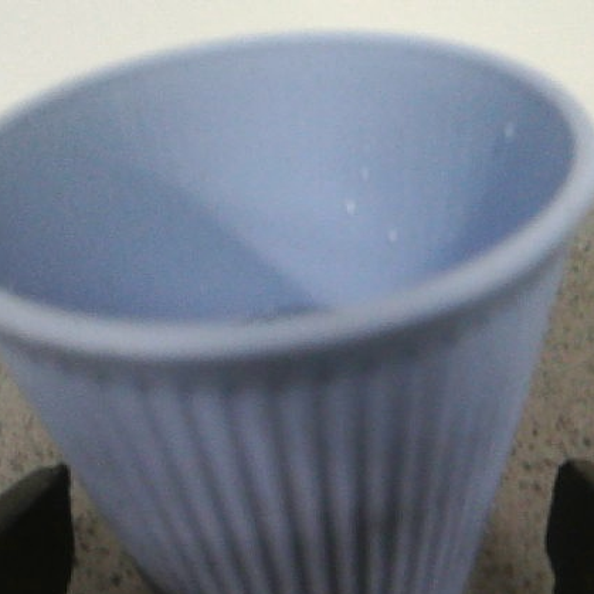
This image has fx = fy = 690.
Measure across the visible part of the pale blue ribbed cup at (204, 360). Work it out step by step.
Real span ~ 8.5 cm
Edges: (136, 562), (315, 34)
Apparent span = sqrt((315 - 136)**2 + (562 - 34)**2) = 558 px
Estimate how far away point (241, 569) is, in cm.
8.3
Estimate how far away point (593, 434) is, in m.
0.188
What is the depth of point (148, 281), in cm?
12.3
